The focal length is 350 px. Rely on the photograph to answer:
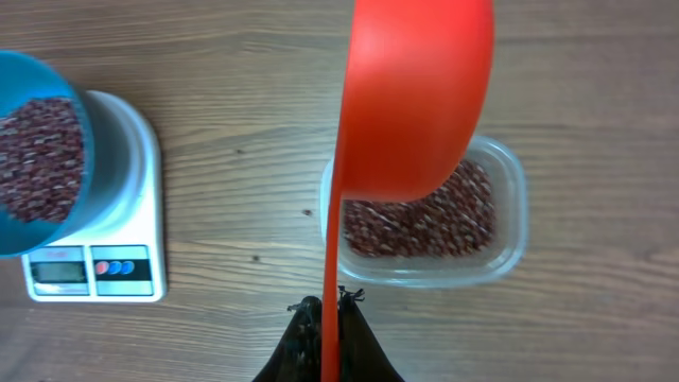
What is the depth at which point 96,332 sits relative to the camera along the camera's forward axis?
38.0cm

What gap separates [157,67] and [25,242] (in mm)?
208

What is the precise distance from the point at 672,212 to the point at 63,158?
22.46 inches

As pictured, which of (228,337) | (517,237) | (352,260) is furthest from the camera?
(228,337)

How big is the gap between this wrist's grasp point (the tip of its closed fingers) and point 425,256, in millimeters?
225

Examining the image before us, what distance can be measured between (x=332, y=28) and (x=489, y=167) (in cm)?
20.6

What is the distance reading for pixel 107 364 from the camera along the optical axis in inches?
14.89

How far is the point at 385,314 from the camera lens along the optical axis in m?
0.344

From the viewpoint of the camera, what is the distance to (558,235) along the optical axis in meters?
0.326

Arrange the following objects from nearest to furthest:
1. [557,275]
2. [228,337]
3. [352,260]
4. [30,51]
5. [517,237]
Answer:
[517,237]
[352,260]
[557,275]
[228,337]
[30,51]

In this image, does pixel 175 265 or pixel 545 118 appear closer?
pixel 545 118

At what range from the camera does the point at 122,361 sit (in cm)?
37.6

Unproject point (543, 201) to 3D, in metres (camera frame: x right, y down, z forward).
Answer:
(0.198, 0.011, 0.327)

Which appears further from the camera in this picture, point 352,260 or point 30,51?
point 30,51

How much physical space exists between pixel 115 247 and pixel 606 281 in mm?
484

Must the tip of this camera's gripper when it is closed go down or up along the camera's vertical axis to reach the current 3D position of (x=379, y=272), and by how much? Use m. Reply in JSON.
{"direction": "down", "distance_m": 0.034}

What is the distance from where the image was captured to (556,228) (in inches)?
12.84

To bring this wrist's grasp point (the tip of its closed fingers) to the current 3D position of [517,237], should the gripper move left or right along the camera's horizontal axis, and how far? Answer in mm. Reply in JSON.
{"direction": "right", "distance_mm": 138}

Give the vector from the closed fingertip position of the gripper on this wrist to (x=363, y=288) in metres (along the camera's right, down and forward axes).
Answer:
(0.027, 0.065, 0.252)

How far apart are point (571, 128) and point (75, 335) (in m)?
0.564

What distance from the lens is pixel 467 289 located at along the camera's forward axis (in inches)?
13.23

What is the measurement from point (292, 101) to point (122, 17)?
21.5 centimetres

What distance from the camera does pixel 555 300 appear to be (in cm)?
32.6

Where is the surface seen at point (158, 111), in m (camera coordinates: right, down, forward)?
(-0.192, -0.084, 0.370)

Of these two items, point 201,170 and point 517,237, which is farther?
point 201,170

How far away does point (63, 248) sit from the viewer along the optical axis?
359 mm

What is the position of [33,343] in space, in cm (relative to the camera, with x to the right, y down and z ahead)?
(-34.4, 17.5, 38.8)
